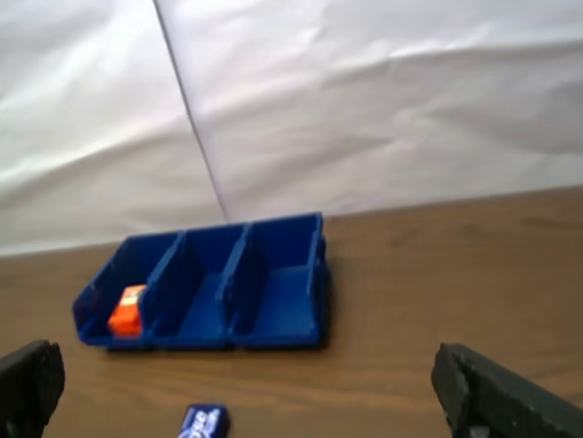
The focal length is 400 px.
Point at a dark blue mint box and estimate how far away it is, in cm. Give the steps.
Position in the image: (207, 420)
Opposite edges: (183, 420), (229, 420)
Size in the image = 229 - 183 = 46 px
Actual size ≈ 4.1 cm
Distance from the camera = focal length × actual size / size in the image = 400 × 4.1 / 46 = 35.7 cm
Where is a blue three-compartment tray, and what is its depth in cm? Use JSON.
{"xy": [236, 277], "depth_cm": 45.4}
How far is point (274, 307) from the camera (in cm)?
49.7
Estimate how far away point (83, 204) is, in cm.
77.0
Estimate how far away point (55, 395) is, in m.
0.09
